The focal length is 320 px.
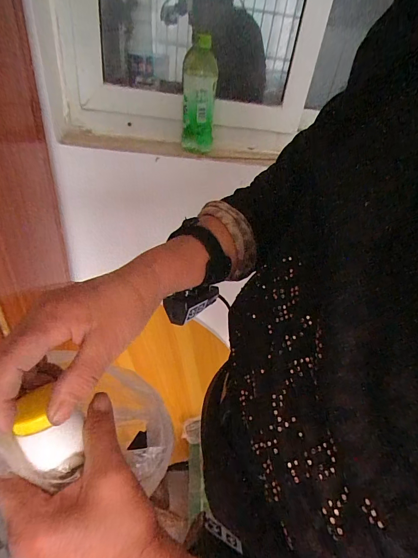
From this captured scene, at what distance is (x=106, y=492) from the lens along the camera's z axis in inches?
7.95

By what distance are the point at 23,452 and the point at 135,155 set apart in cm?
61.4

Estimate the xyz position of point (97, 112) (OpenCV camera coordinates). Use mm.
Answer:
(-240, -359, 699)

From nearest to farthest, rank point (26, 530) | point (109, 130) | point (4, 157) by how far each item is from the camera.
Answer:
1. point (26, 530)
2. point (4, 157)
3. point (109, 130)

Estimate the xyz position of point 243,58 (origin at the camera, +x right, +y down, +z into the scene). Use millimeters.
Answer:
(77, -487, 716)

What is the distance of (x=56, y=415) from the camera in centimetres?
20.8

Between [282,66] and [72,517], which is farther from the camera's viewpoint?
[282,66]

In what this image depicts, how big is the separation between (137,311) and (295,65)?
2.509ft

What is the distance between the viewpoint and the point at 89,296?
23.3 centimetres

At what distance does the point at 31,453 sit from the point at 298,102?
2.857ft

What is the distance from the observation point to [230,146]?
2.582ft

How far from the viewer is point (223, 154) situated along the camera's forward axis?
77.8 cm

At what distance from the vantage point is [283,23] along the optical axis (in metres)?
0.688

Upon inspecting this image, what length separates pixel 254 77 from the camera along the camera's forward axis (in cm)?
79.2

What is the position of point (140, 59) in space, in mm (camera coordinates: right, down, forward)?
(-167, -539, 797)

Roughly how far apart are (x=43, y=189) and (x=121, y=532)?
704mm

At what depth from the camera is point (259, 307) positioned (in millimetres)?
336

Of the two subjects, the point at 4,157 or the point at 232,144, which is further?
the point at 232,144

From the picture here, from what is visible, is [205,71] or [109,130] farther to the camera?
[109,130]

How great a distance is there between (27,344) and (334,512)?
201 mm

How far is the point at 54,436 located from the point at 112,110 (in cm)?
68.1

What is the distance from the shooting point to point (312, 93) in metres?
0.808

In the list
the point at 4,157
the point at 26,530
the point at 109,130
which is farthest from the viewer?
the point at 109,130
